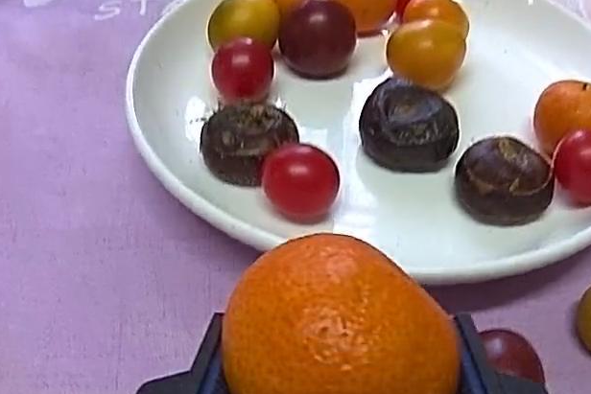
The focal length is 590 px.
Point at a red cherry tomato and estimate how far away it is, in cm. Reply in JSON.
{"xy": [297, 171], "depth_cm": 22.3}
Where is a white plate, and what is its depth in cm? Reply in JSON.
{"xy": [527, 40], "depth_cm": 33.8}
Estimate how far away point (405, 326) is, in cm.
9.4
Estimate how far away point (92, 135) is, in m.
0.277
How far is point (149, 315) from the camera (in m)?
0.211
